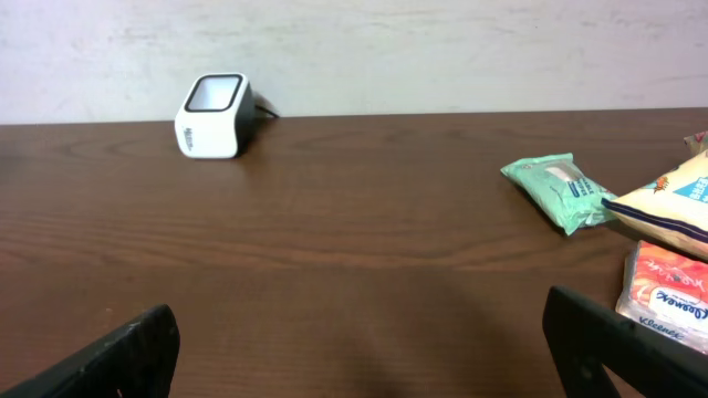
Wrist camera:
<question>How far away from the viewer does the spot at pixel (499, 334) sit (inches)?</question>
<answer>Roughly 10.5in.</answer>
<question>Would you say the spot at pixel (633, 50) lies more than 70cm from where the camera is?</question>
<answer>no</answer>
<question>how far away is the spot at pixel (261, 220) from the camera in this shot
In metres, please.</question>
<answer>Close to 0.387m.</answer>
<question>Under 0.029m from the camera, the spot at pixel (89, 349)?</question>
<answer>no</answer>
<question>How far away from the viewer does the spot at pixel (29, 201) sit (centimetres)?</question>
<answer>It's roughly 44.3cm from the lens.</answer>
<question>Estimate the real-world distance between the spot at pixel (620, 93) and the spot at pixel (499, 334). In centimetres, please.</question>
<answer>About 49.2cm.</answer>
